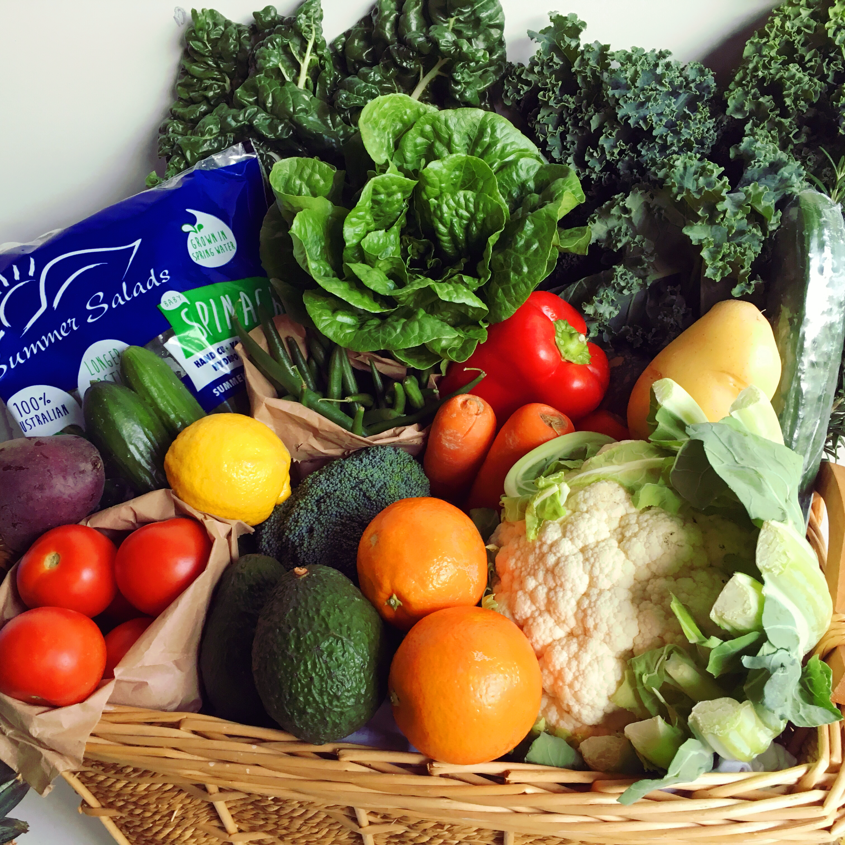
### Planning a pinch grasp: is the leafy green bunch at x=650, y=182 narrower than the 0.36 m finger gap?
Yes

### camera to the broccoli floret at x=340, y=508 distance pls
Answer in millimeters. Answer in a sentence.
The range from the camera to the broccoli floret at x=340, y=508 is 552 mm.

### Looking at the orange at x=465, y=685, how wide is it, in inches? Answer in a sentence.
The breadth of the orange at x=465, y=685 is about 3.0 in.

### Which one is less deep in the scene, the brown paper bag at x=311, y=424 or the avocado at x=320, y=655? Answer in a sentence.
Comparing the brown paper bag at x=311, y=424 and the avocado at x=320, y=655, the smaller distance from the camera belongs to the avocado.

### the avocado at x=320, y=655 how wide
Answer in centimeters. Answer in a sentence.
For the avocado at x=320, y=655, the width is 6.6 cm.

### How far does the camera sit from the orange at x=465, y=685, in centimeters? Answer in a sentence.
The orange at x=465, y=685 lies at roughly 42.7 cm from the camera.

